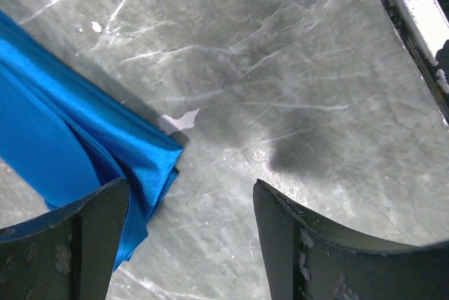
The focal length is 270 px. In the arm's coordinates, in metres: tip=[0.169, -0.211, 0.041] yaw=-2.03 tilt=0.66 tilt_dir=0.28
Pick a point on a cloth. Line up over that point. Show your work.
Cloth: at (72, 140)
Spot straight below the gripper: (215, 160)
Error right in the image ≈ -0.124 m
Error up in the image ≈ -0.006 m (as if seen from straight overhead; perspective puts the point's pixel above the landing spot)
Image right, in the arm's axes = (cos(yaw), sin(yaw)) = (cos(-2.03), sin(-2.03)) = (-0.443, -0.896)
Image up, in the arm's axes = (-sin(yaw), cos(yaw)) = (0.896, -0.443)
Move = error right × image right + error up × image up = -0.124 × (-0.443, -0.896) + (-0.006) × (0.896, -0.443) = (0.050, 0.114) m
New position = tip + move = (0.169, -0.211) + (0.050, 0.114) = (0.219, -0.097) m
Length of the move = √(0.050² + 0.114²) = 0.124 m
Lined up to begin with (within 0.02 m)? 0.124 ≥ 0.02, so no
